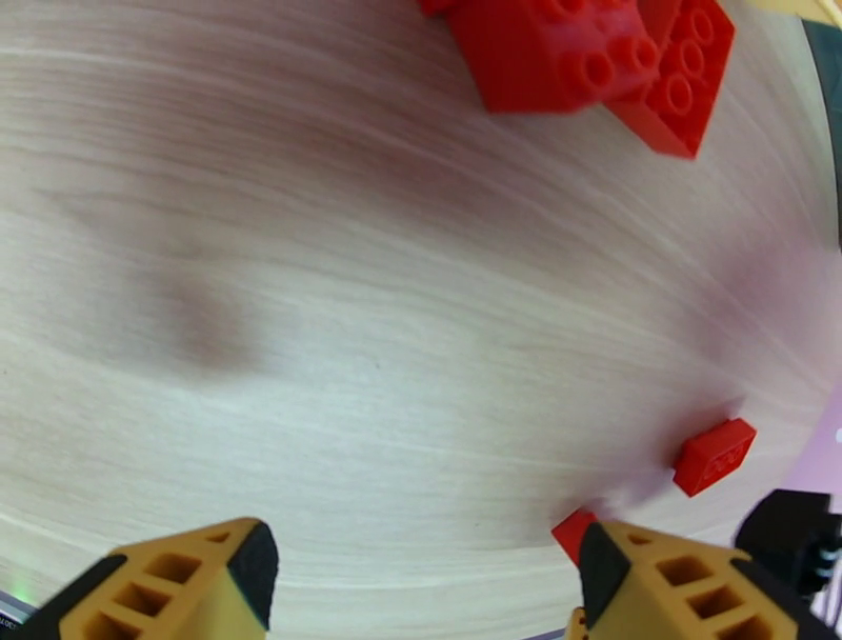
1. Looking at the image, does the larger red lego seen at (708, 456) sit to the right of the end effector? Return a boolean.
true
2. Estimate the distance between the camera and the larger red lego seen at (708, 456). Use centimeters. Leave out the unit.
20.4
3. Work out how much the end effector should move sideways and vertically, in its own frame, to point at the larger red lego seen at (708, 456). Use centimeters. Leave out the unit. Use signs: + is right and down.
16.0, 7.3
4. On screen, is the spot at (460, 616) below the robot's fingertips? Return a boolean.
true
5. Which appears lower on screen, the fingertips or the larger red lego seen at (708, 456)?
the fingertips
